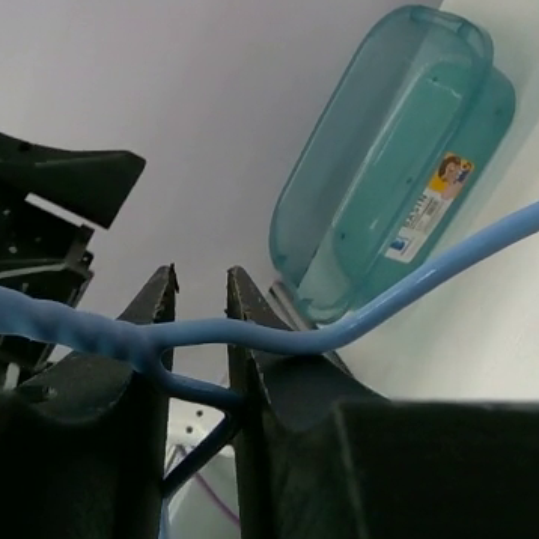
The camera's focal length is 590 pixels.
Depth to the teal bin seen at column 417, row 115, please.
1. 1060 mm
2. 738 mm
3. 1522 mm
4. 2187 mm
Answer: 2
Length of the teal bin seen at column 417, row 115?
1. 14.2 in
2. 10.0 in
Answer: 1
